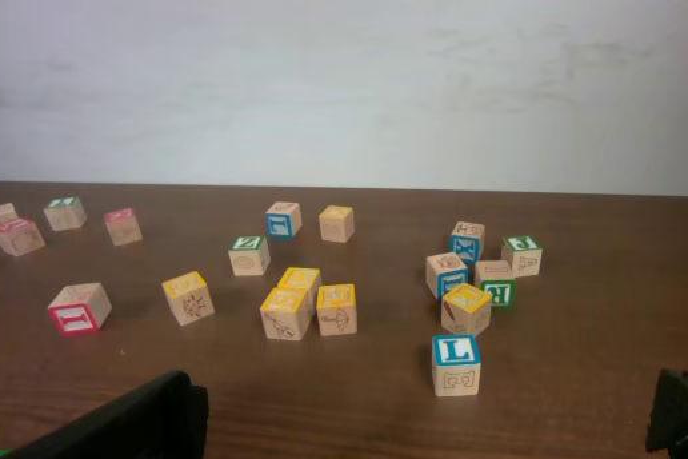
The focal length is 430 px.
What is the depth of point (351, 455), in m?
0.27
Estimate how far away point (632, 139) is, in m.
0.58
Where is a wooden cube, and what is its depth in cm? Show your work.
Position in the image: (187, 288)
Endpoints: (181, 277), (197, 319)
Apparent span = √((197 - 181)² + (319 - 277)²) = 45 px
Physical span ≈ 4.0 cm
Distance from the camera = focal length · physical span / apparent span = 430 · 4.0 / 45 = 38.2 cm
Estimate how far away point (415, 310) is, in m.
0.39
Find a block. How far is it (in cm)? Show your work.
Position in the image: (456, 358)
Endpoints: (456, 335), (456, 395)
Apparent span = 395 - 335 = 60 px
Physical span ≈ 4.1 cm
Distance from the camera = focal length · physical span / apparent span = 430 · 4.1 / 60 = 29.4 cm
